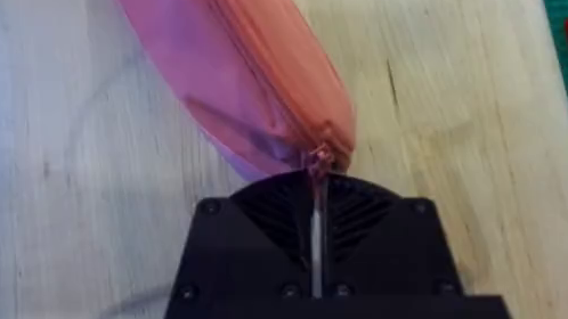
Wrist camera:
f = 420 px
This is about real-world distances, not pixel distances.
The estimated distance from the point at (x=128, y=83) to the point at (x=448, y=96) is 19.9 cm.
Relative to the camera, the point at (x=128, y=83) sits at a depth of 25.6 cm.
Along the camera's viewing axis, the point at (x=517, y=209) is 24.9 cm out.
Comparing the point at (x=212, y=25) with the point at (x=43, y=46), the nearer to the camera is the point at (x=212, y=25).
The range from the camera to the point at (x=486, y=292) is 24.0 cm.
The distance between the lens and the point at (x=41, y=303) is 23.6 cm.
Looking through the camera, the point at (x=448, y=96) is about 25.9 cm away.
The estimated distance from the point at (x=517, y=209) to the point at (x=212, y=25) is 20.7 cm.
